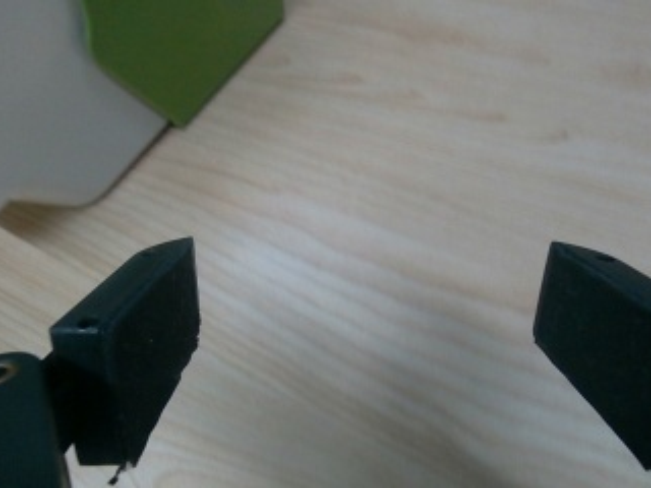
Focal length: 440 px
Operator: How far is the green lid @ (178, 45) from where the picture was taken? I need it in cm.
Robot: By my estimate, the green lid @ (178, 45) is 22.2 centimeters from the camera.
Operator: Which is further into the scene, pixel (259, 139) or pixel (57, 45)?
Robot: Given pixel (259, 139) and pixel (57, 45), the farther one from the lens is pixel (259, 139).
Operator: Could you estimate how far pixel (220, 214) is from the camera? I need it in cm.
Robot: From the lens, pixel (220, 214) is about 21.5 centimeters away.
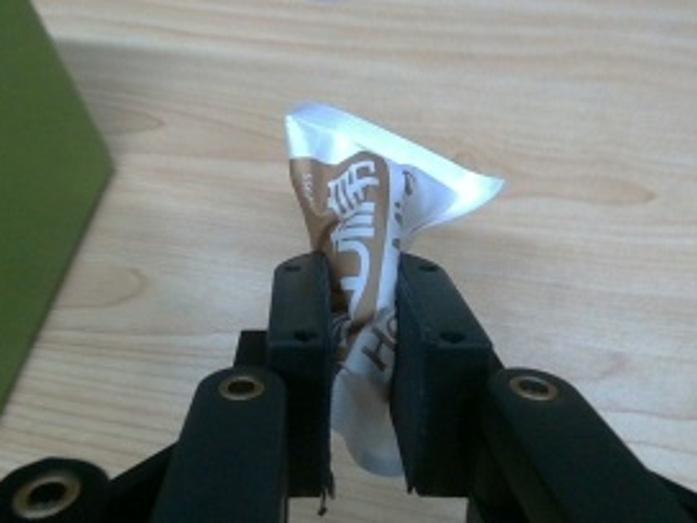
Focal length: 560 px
Operator: How far is pixel (8, 108) from where the picture was taken? I need it in cm.
Robot: By my estimate, pixel (8, 108) is 12.8 centimeters from the camera.
Operator: Which is further into the scene, pixel (188, 101) or the white-and-brown sachet @ (370, 244)?
Robot: Given pixel (188, 101) and the white-and-brown sachet @ (370, 244), the farther one from the lens is pixel (188, 101).
Operator: Could you estimate how far pixel (647, 393) is from the camera? I need it in cm.
Robot: From the lens, pixel (647, 393) is about 14.8 centimeters away.
